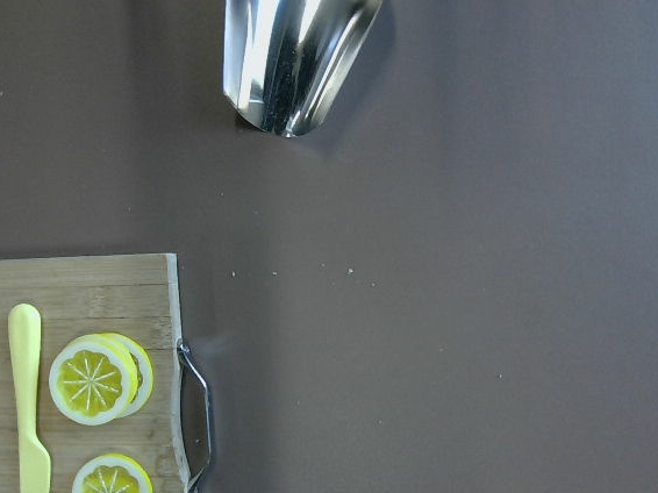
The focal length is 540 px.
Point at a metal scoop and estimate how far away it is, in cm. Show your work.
Pixel: (295, 59)
Edges: (222, 68), (350, 68)
Apparent size = 350 - 222 = 128 px
True size: about 8.1 cm
Depth = focal length * true size / apparent size = 540 * 8.1 / 128 = 34.2 cm
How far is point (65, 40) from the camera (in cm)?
37.5
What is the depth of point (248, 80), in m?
0.343
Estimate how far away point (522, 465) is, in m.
0.366
